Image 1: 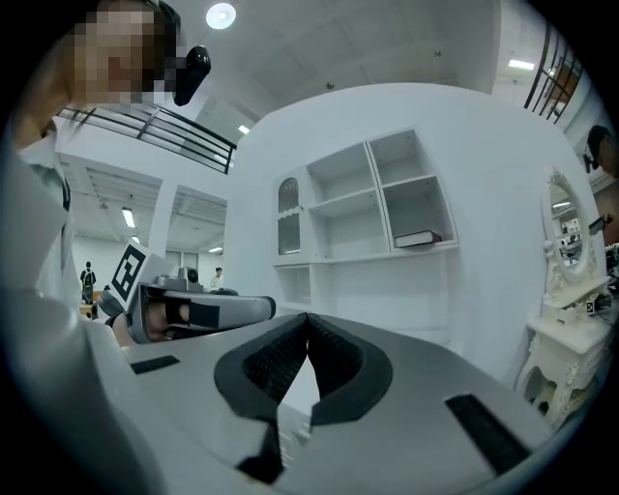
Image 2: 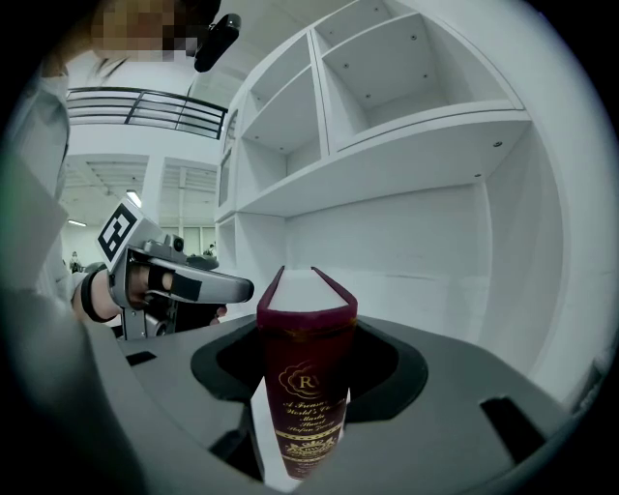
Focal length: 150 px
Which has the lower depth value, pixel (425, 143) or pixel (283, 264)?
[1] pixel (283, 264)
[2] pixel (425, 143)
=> 2
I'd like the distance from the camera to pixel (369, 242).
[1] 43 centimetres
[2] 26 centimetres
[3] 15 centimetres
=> 1
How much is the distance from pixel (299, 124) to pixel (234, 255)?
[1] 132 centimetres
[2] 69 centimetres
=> 2
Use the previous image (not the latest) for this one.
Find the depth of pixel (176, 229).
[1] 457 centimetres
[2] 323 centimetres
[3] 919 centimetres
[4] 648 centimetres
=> 2
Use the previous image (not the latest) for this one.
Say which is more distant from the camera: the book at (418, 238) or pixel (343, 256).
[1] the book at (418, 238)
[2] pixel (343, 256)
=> 2
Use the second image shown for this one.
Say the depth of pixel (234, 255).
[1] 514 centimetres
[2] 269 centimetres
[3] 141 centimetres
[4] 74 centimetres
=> 4
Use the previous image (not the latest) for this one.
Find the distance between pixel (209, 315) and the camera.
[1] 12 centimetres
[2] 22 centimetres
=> 1
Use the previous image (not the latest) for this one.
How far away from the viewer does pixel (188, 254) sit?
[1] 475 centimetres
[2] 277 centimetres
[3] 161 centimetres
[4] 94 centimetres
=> 1
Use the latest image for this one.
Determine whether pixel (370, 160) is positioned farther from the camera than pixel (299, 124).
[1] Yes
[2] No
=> 2
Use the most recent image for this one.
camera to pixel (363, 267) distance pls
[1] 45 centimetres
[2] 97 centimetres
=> 1
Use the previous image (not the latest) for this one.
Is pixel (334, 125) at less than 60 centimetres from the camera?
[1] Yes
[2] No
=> 2
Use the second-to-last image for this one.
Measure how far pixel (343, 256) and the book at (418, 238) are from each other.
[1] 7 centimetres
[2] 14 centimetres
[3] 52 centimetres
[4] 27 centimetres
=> 3
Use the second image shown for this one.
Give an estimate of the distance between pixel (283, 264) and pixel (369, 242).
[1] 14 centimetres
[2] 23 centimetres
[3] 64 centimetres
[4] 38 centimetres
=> 4
